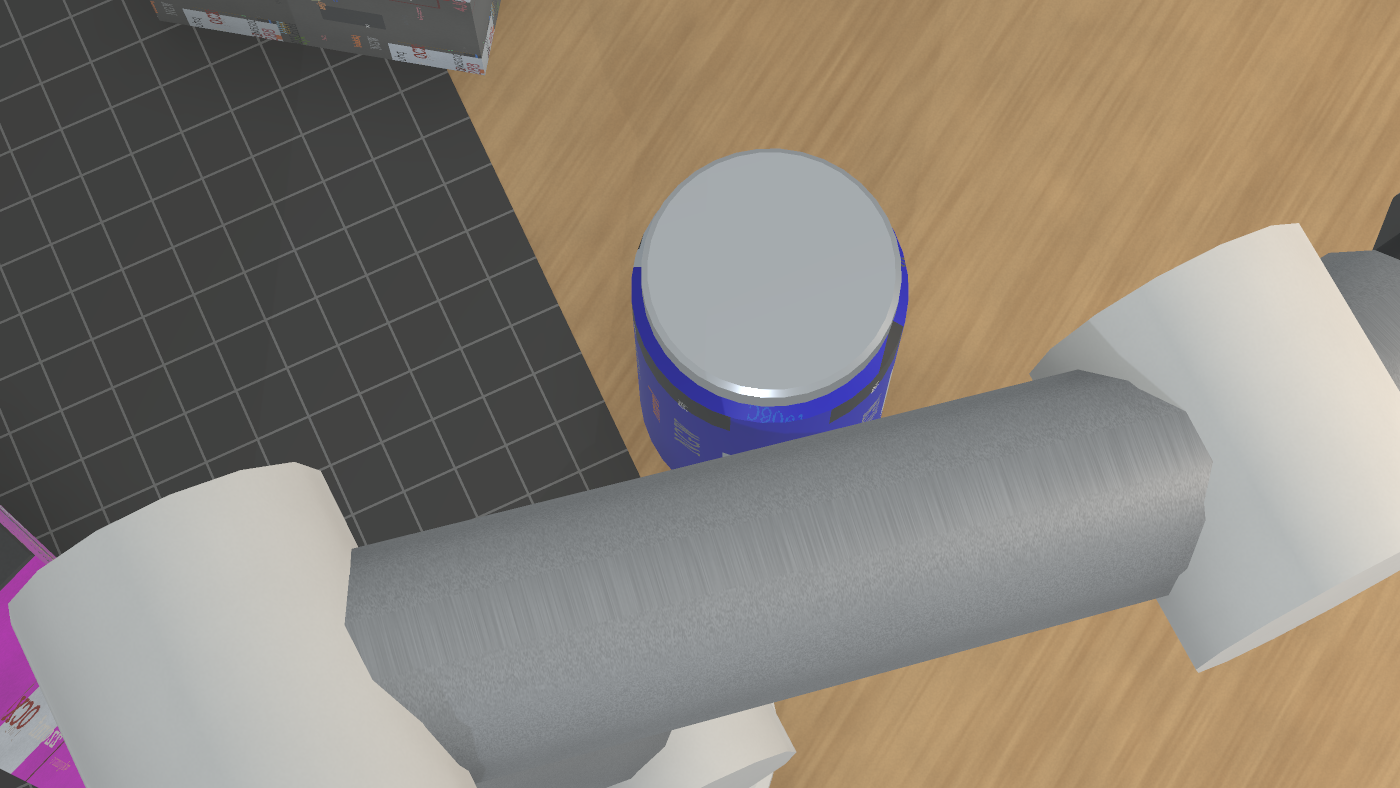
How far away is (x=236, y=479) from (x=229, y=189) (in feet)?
1.488

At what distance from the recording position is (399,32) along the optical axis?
101.7 centimetres

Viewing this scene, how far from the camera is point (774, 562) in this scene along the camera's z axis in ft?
2.027

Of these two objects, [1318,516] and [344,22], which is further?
[344,22]

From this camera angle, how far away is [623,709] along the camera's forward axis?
61.5 centimetres

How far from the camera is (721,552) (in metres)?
0.616

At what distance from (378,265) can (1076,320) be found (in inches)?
10.13

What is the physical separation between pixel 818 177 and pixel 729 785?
0.626 feet

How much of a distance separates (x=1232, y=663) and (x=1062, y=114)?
214 millimetres

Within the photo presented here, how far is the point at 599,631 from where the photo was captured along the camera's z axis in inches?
23.89

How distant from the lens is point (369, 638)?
597mm

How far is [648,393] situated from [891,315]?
10.8 centimetres

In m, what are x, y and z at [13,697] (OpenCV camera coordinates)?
(-0.190, 0.084, 0.773)

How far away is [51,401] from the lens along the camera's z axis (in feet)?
3.327

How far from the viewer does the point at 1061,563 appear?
2.090 ft

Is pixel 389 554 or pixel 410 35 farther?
pixel 410 35

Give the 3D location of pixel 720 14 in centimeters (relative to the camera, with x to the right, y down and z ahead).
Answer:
(0.8, -14.3, 105.2)

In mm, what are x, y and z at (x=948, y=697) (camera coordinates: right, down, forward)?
(88, 107, 987)

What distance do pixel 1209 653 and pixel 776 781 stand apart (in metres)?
0.346

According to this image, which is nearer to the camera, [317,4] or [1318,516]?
[1318,516]

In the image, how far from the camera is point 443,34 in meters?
1.011
